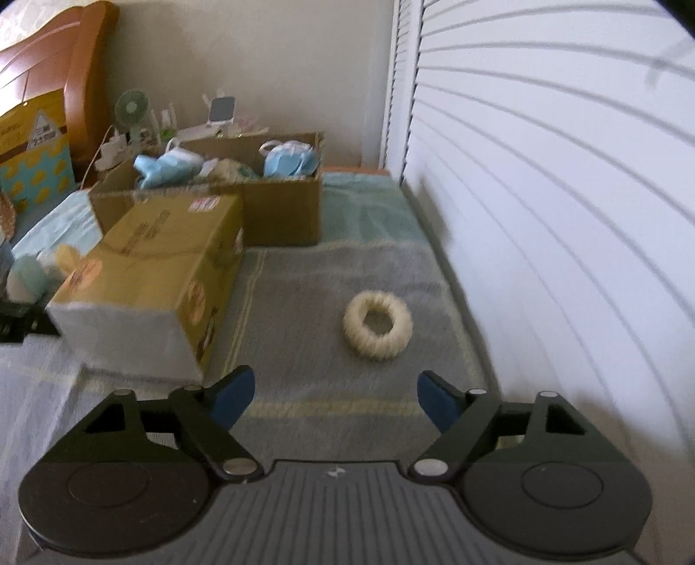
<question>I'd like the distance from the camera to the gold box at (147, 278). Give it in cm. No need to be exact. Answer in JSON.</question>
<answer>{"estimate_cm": 15}</answer>
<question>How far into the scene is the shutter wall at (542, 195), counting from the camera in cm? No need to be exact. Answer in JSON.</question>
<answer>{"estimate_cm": 14}</answer>
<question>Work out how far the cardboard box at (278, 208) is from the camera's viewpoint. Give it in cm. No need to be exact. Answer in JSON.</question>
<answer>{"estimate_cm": 25}</answer>
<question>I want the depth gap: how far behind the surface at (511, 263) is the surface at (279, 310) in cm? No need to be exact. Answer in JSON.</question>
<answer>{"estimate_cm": 3}</answer>
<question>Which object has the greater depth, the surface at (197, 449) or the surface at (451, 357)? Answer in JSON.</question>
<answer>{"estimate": "surface at (451, 357)"}</answer>
